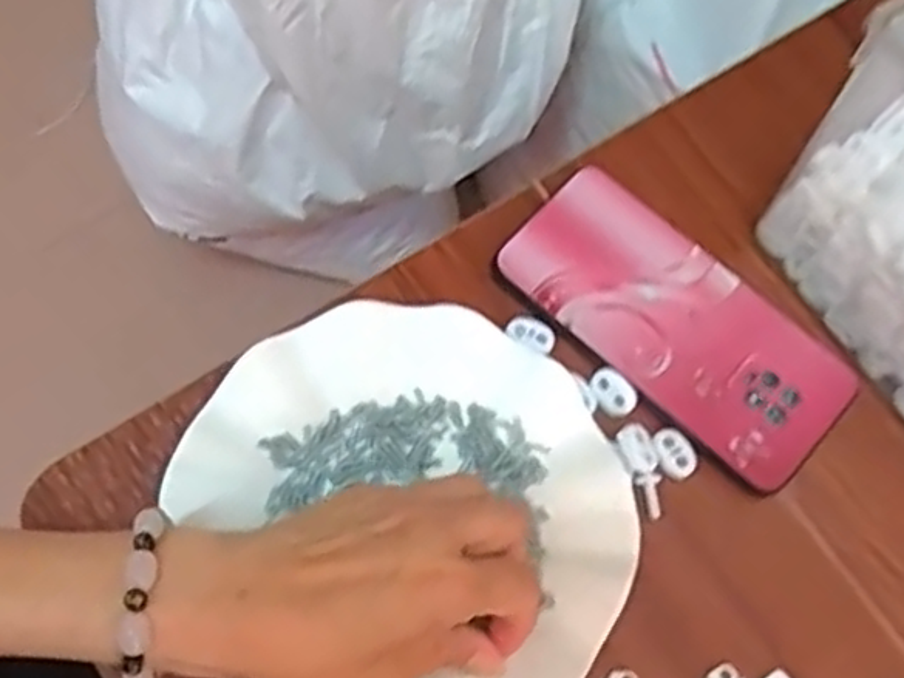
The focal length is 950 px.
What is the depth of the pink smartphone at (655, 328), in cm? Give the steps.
Edge pixels: (538, 211), (819, 442)
True span across the view ≈ 16.7 cm
Apparent span = sqrt((819 - 538)^2 + (442 - 211)^2) = 364 px
Distance from the camera = focal length * true span / apparent span = 950 * 16.7 / 364 = 43.6 cm
